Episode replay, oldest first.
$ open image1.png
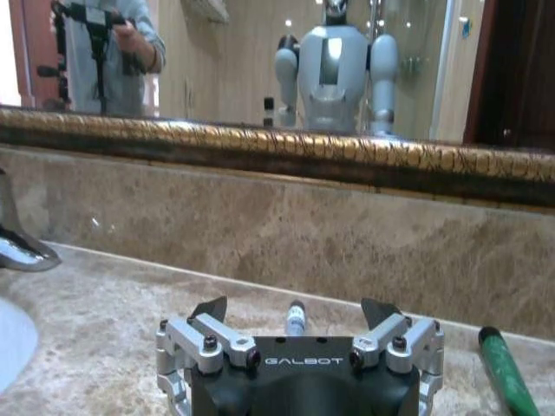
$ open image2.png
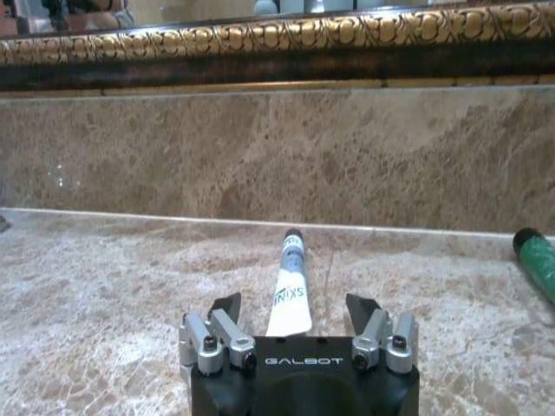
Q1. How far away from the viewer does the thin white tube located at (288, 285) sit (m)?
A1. 0.23 metres

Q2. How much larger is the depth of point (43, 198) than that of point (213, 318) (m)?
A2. 0.27 metres

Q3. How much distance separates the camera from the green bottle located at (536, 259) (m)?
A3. 0.25 metres

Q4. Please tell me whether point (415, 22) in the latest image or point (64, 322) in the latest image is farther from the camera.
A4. Point (415, 22) in the latest image

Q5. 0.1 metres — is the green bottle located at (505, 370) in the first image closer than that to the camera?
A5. No

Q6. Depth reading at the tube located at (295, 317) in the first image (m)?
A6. 0.34 metres

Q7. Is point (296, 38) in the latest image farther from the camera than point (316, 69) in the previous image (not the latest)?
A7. No

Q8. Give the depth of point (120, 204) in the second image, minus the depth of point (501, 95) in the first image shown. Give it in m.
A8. -0.89 metres

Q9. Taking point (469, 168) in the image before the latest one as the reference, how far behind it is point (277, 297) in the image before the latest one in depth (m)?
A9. 0.07 metres

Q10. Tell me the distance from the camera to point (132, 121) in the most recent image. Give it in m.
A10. 0.36 metres

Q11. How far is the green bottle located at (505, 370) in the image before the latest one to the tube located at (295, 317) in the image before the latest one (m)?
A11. 0.22 metres

